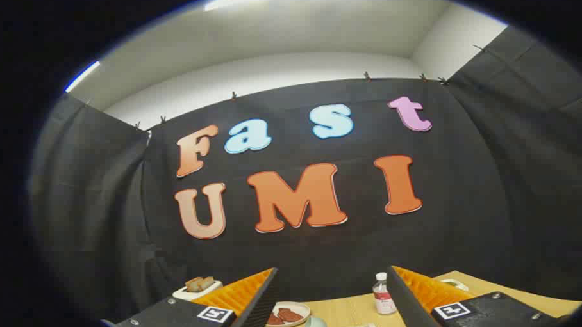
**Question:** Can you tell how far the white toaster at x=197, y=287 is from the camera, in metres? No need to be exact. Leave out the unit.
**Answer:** 0.52

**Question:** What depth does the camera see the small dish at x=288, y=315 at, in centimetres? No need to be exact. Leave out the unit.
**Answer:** 50

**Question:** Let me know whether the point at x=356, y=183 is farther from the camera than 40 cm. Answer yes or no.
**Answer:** yes

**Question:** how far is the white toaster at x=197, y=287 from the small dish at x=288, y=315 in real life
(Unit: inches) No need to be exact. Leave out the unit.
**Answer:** 13

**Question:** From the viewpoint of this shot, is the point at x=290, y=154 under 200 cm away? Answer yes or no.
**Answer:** yes

